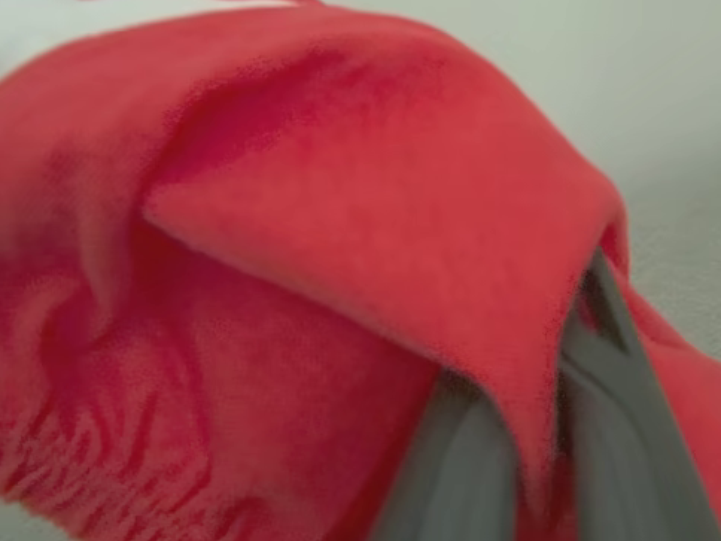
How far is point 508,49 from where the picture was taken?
0.454m

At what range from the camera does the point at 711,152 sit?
1.802ft

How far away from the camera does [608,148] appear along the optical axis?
521 mm

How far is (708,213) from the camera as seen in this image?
0.362 m
